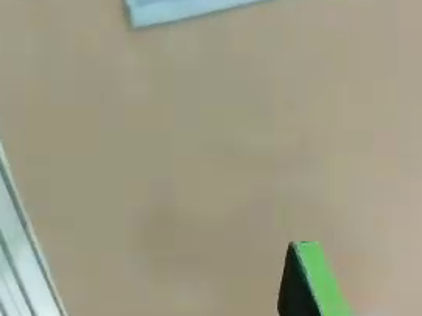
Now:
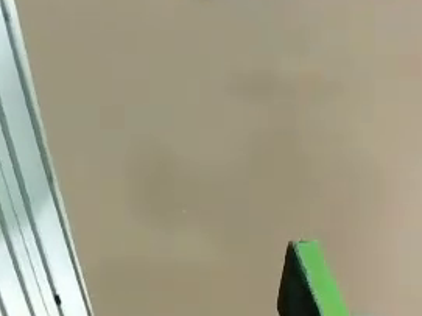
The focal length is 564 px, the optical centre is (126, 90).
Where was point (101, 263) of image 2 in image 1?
[75, 285]
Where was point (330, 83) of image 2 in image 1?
[262, 96]
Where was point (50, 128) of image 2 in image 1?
[14, 164]
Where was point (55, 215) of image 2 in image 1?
[31, 254]
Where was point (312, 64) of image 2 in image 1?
[242, 81]
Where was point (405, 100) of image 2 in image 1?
[337, 103]
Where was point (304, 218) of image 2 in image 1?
[258, 223]
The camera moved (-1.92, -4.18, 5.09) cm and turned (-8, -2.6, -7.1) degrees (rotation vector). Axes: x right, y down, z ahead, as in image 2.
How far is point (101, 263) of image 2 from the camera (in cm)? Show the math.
Match in image 1: (75, 285)
Lens distortion: too large to triangulate
Depth by eye ≈ 43.3 cm
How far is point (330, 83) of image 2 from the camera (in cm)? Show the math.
Match in image 1: (262, 96)
Lens distortion: too large to triangulate
Depth by eye ≈ 44.4 cm
